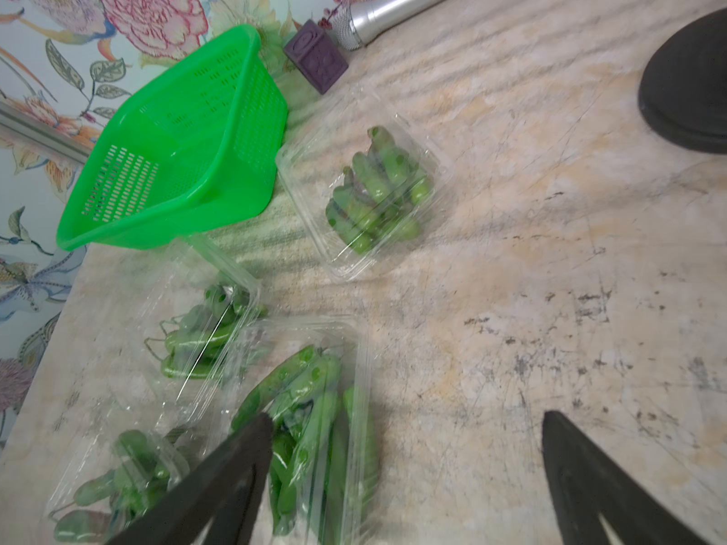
Q: With col = 1 - int(2 * x / width), which index would the small green pepper at column 81, row 527 get, column 1 or column 0?
A: column 1
Q: To push the small green pepper at column 81, row 527 out of the shot without it ever being centred, should the camera turn left or right?
A: right
